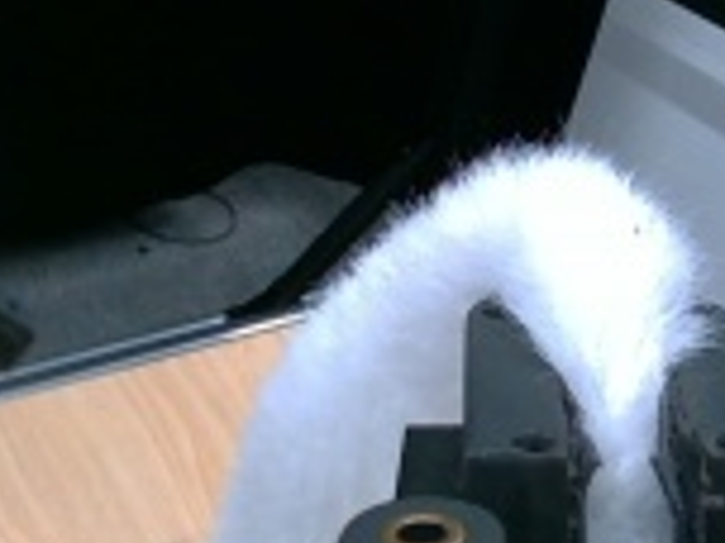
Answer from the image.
### Is the point at (x=708, y=150) further away from the camera than the point at (x=689, y=426)? True or false?
true

### how far between the point at (x=97, y=154) and the point at (x=708, y=150)
Measure in mm. Roughly is fine. Digits only.
1006

### Depth reading at the point at (x=11, y=178) (mm)? Roughly is fine. Digits only.
1727

### how far the point at (x=531, y=469) from the point at (x=569, y=345)
Measure in mm. Roughly is fine. Digits only.
24

### Not the pixel distance, the real one: how far is the point at (x=11, y=178) from the point at (x=703, y=421) (mm)? Roughly is fine. Digits only.
1748

### What's the distance from my viewpoint to the point at (x=703, y=421) (mm)? Roughly is fine. Digits only.
82

